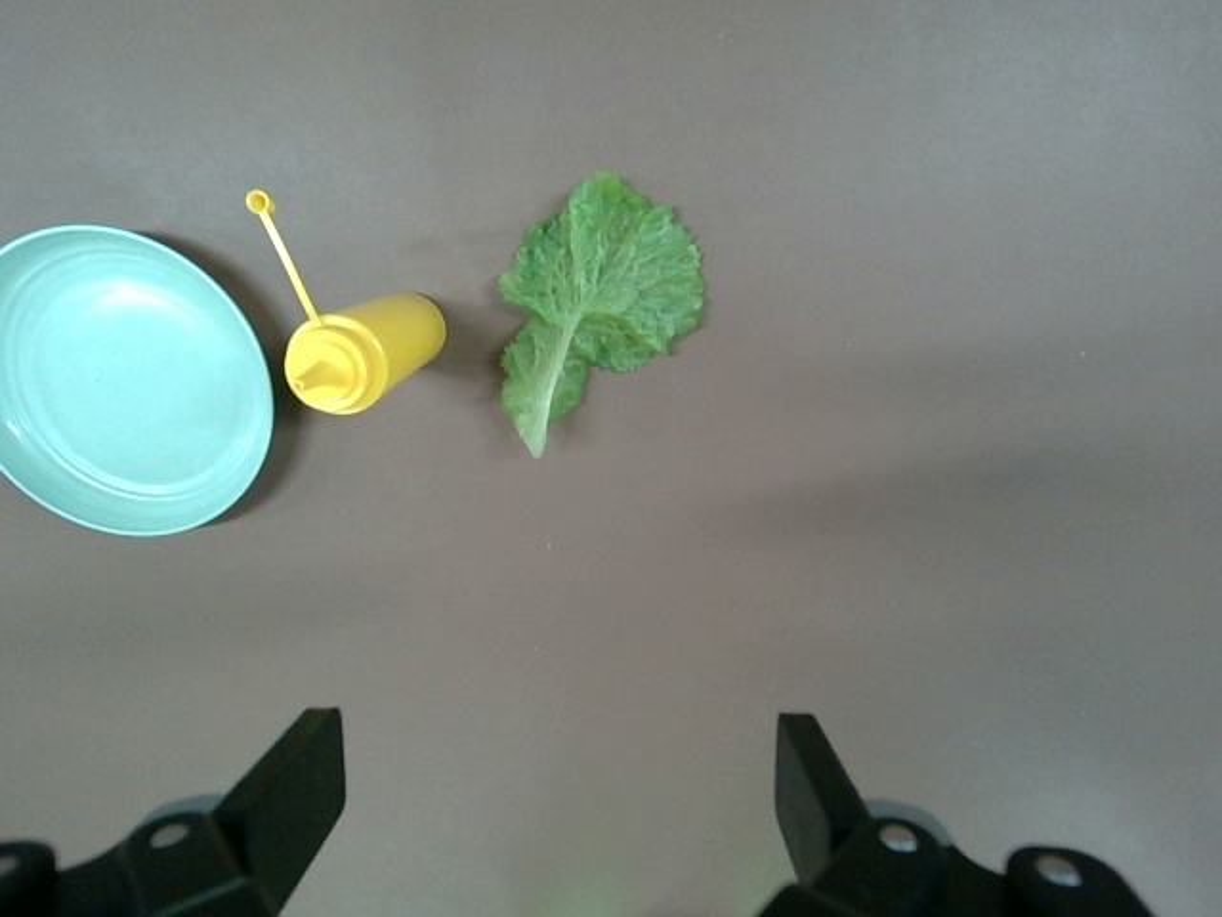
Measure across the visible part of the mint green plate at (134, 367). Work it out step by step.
Physical size ≈ 19.4 cm
Edge pixels: (136, 235), (136, 533)
Size in the image = 533 - 235 = 298 px
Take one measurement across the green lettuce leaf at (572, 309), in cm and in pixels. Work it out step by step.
Physical size ≈ 14.0 cm
Edge pixels: (503, 365), (681, 223)
Size in the image = √((681 - 503)² + (365 - 223)²) = 228 px
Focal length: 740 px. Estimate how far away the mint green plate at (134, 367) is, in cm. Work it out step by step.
Depth = focal length × physical size / size in the image = 740 × 19.4 / 298 = 48.2 cm
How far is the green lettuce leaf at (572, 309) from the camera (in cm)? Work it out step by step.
Depth = focal length × physical size / size in the image = 740 × 14.0 / 228 = 45.4 cm
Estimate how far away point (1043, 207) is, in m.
0.455
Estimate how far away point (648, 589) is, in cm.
53.1
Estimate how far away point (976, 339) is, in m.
0.479
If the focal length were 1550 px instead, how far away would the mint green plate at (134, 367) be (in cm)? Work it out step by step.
Depth = focal length × physical size / size in the image = 1550 × 19.4 / 298 = 100.9 cm
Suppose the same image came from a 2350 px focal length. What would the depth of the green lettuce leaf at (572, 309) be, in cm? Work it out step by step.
Depth = focal length × physical size / size in the image = 2350 × 14.0 / 228 = 144.3 cm
